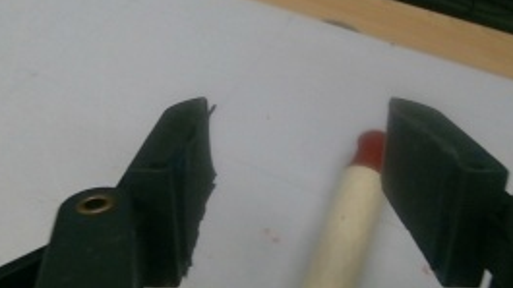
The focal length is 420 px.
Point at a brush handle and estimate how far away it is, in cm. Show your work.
Pixel: (339, 244)
Edges: (321, 238), (366, 255)
Apparent size = √((366 − 321)² + (255 − 238)²) = 48 px
Actual size ≈ 2.1 cm
Depth = focal length × actual size / apparent size = 420 × 2.1 / 48 = 18.4 cm
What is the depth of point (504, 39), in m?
0.362
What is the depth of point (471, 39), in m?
0.357
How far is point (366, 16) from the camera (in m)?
0.371
